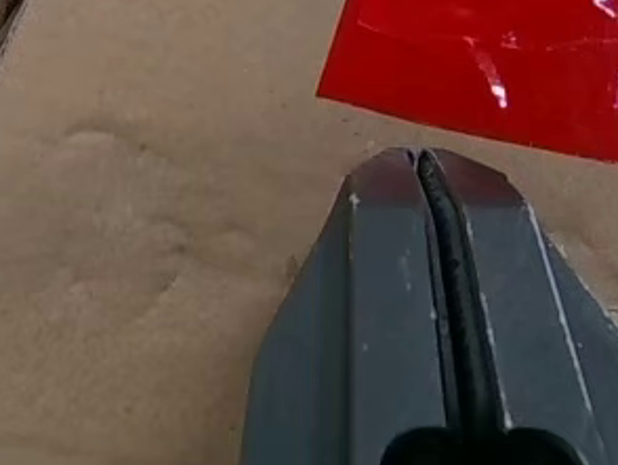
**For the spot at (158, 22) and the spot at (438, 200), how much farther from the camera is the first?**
3.3 centimeters.

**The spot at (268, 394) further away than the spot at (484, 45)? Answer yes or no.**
No.

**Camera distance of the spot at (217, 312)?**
9.6 centimeters.

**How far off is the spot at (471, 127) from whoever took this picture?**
10.8 centimeters.

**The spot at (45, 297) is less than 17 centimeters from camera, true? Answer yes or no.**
Yes.

